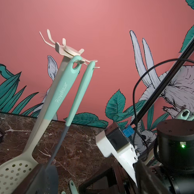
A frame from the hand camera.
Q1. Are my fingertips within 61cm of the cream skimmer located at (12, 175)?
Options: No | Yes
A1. Yes

